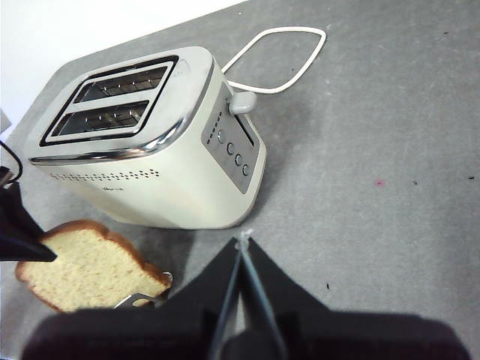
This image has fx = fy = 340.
The distance between the camera and the bread seen at (86, 268) comes out to 0.341 m.
The toaster seen at (151, 157) lies at a distance from the button seen at (241, 102) of about 0.114 m.
The true width of the toaster seen at (151, 157) is 0.293 m.
The distance between the camera and the toaster seen at (151, 157) comes out to 0.315 m.
From the image, the width of the button seen at (241, 102) is estimated at 0.028 m.
